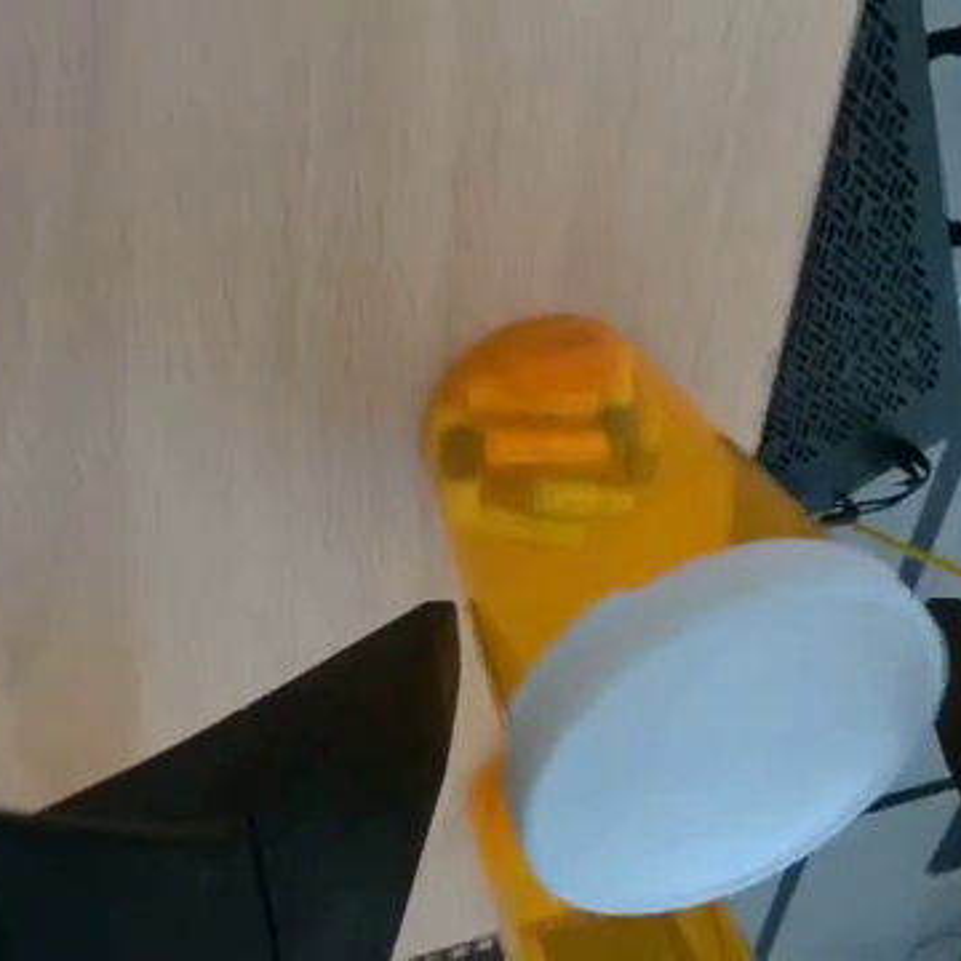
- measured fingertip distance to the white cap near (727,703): 3.4 centimeters
